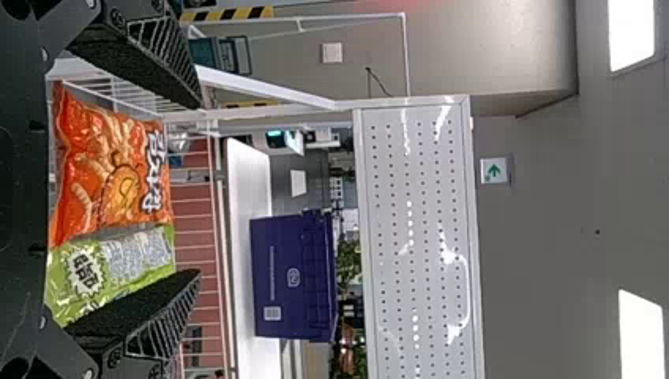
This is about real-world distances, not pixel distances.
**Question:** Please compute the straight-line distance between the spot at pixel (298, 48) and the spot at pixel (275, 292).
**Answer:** ~1.57 m.

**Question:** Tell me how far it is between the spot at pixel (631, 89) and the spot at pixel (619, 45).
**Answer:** ~0.26 m.

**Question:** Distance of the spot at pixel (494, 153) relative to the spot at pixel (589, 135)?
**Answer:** ~1.02 m.

